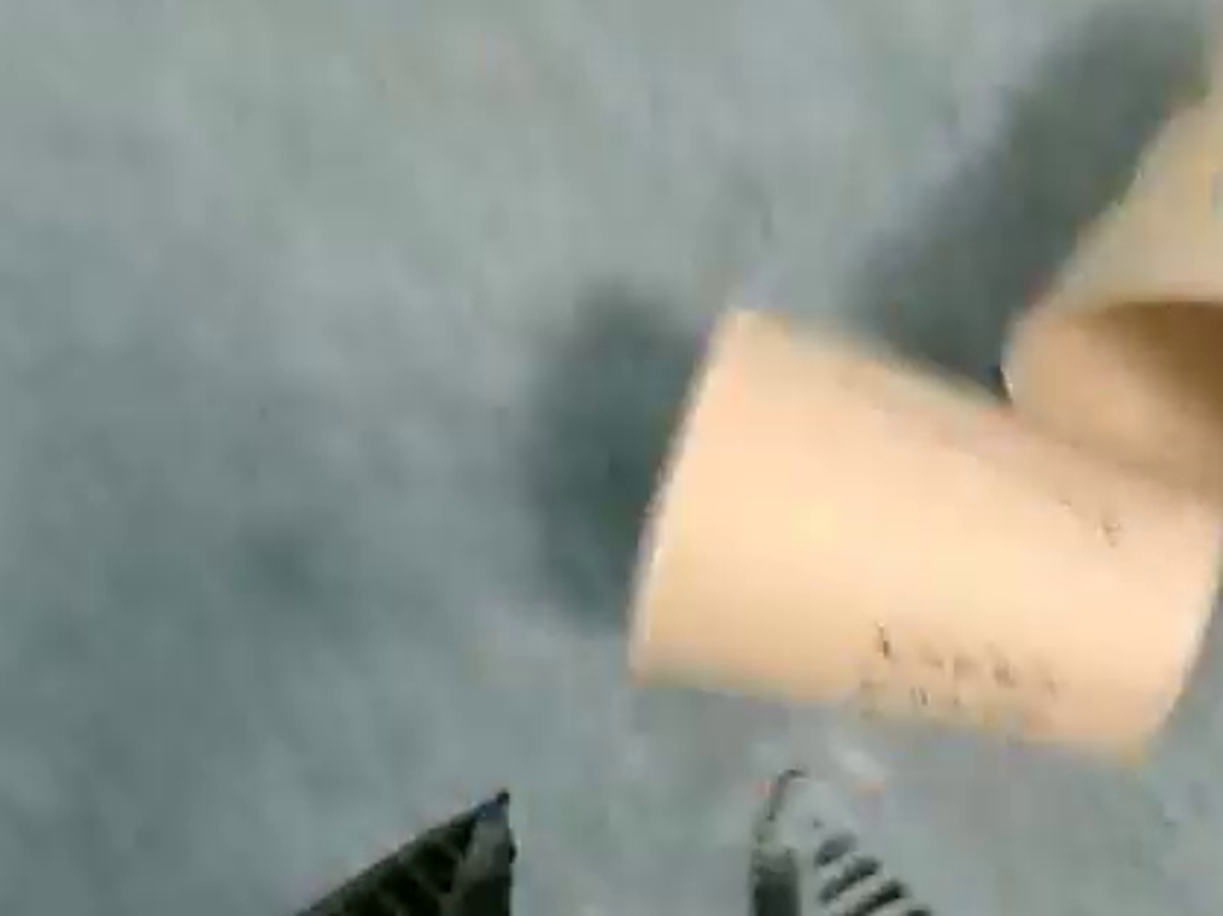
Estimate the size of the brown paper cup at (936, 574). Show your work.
True span ≈ 8.8 cm
Opposite edges: (661, 483), (1192, 660)
Apparent span = √((1192 − 661)² + (660 − 483)²) = 560 px
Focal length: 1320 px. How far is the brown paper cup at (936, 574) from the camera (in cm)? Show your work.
Distance from the camera = focal length × true span / apparent span = 1320 × 8.8 / 560 = 20.7 cm
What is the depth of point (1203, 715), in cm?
25.0
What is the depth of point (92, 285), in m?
0.324
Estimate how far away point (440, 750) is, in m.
0.277
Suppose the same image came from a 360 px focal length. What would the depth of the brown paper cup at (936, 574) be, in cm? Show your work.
Distance from the camera = focal length × true span / apparent span = 360 × 8.8 / 560 = 5.7 cm
